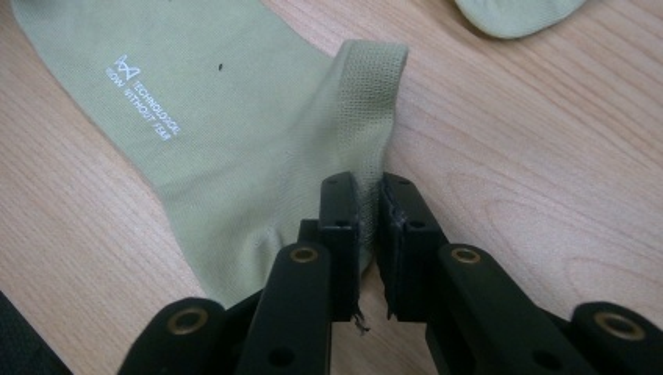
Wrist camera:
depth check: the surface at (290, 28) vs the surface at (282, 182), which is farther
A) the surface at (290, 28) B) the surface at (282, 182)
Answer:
A)
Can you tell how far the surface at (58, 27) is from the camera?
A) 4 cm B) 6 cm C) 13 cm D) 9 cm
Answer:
C)
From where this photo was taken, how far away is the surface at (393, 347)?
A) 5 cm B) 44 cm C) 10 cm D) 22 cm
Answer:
C)
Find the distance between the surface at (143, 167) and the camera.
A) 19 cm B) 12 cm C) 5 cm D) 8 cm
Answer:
B)
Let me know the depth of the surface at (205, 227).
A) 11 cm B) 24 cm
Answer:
A)
